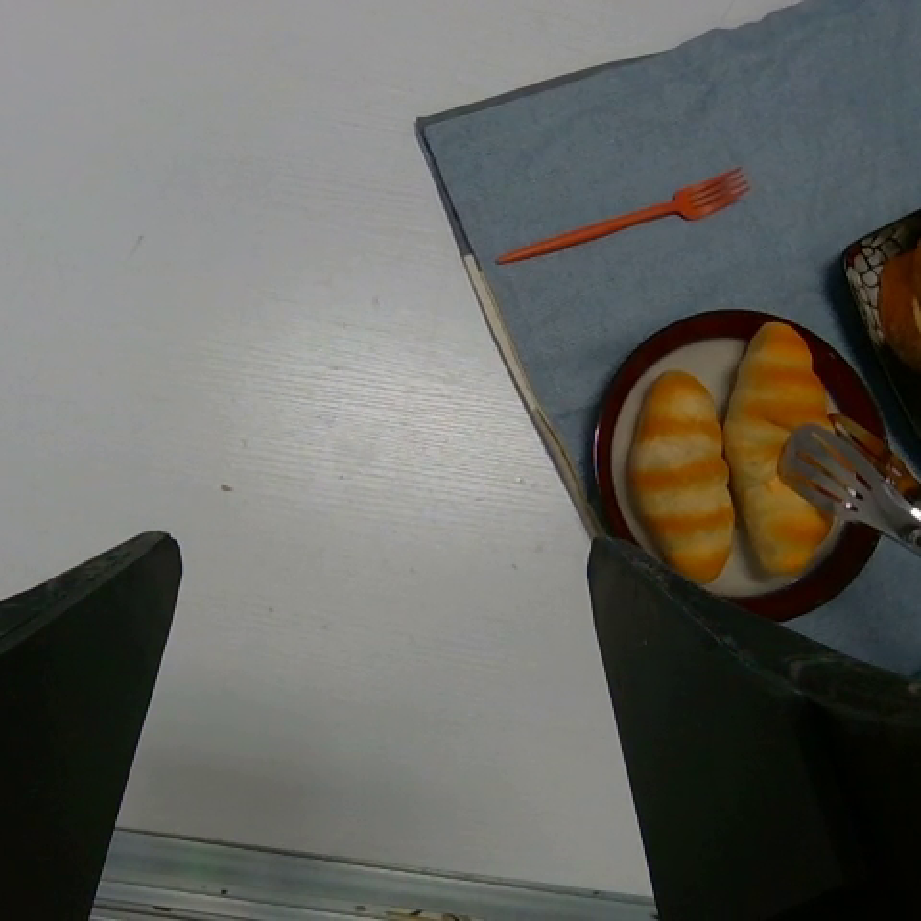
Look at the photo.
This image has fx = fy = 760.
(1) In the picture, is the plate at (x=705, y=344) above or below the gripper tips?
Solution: above
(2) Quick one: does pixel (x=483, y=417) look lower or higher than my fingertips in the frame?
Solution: higher
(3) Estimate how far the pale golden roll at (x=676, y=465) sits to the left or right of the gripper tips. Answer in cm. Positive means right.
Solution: 16.6
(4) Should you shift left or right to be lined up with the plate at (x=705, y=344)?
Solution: right
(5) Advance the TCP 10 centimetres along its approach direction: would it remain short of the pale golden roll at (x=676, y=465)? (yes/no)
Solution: yes
